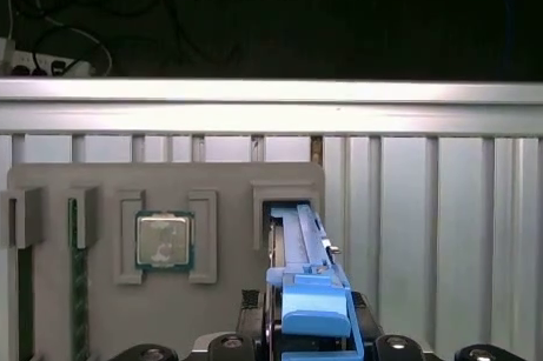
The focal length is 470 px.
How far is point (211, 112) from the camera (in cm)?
31.3
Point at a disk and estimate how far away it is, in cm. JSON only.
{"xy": [302, 234], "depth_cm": 20.6}
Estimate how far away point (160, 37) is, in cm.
112.7
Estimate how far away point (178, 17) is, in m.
1.128
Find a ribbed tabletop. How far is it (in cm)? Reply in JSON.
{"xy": [491, 229], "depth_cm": 32.1}
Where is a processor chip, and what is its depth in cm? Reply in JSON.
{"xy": [165, 241], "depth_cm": 29.1}
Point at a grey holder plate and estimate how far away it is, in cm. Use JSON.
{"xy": [57, 182], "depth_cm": 29.9}
